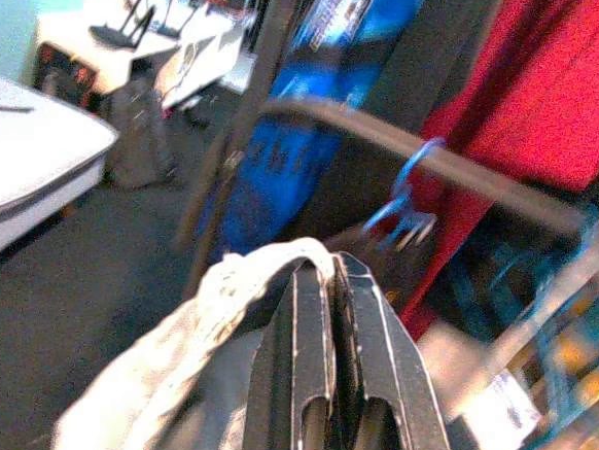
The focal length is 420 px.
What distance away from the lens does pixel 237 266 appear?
0.338 feet

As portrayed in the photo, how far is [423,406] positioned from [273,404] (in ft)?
0.076

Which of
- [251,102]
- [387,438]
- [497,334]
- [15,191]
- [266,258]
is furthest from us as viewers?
[15,191]

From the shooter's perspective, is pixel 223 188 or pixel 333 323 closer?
pixel 333 323

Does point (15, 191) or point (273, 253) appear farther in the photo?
point (15, 191)

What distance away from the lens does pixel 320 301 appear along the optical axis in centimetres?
8.1

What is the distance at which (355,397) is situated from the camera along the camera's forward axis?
0.067 m

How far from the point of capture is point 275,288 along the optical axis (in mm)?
96

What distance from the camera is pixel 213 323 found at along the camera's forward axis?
0.307 ft

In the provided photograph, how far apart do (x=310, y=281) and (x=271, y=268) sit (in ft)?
0.041

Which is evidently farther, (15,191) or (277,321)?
(15,191)

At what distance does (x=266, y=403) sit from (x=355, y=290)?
30mm

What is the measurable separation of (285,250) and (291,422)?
1.70 inches

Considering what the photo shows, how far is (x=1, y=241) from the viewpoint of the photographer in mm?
941

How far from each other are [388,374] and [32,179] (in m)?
1.058

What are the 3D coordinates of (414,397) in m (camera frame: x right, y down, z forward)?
(0.018, 0.027, 0.065)

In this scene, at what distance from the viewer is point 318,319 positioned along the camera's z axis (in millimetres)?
77

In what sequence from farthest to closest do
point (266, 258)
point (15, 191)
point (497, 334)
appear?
point (15, 191) → point (497, 334) → point (266, 258)

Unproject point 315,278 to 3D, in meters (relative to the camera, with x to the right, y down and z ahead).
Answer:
(0.003, 0.011, 0.088)

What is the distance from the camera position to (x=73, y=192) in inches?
45.23

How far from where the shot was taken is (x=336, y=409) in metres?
0.070

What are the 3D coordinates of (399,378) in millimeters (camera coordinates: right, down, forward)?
(16, 25, 68)
